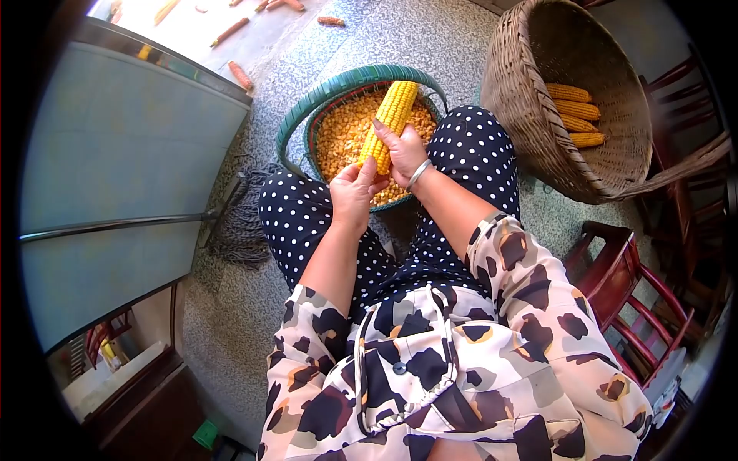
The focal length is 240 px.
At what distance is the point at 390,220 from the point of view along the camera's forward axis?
711mm

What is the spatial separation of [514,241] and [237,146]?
0.865 meters

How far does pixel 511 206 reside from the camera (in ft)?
1.043

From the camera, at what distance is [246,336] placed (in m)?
0.808

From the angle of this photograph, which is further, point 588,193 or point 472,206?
point 588,193

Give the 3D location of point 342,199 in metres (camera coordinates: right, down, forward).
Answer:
(-0.057, -0.034, 0.331)

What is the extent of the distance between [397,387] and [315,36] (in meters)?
0.978

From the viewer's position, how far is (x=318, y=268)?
301 millimetres

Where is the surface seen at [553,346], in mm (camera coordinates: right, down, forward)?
(145, 105, 142)

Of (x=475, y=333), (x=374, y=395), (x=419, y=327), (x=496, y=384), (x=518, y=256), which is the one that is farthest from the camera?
(x=419, y=327)

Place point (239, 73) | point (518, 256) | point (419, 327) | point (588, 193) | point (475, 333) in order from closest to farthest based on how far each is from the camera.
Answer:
1. point (475, 333)
2. point (518, 256)
3. point (419, 327)
4. point (588, 193)
5. point (239, 73)

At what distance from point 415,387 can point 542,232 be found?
77.0cm

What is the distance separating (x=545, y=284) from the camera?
0.202 meters

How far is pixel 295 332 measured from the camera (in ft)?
0.850

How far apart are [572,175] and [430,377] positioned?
1.321ft

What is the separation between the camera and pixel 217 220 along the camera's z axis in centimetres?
70.0

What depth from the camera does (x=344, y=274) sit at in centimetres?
31.8

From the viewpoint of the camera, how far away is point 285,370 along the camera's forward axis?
221 millimetres

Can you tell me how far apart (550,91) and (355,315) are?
860mm

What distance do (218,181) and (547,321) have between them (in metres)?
0.983

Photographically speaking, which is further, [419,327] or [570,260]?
[570,260]

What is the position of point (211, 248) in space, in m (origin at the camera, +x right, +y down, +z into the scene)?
(-0.660, 0.093, 0.738)
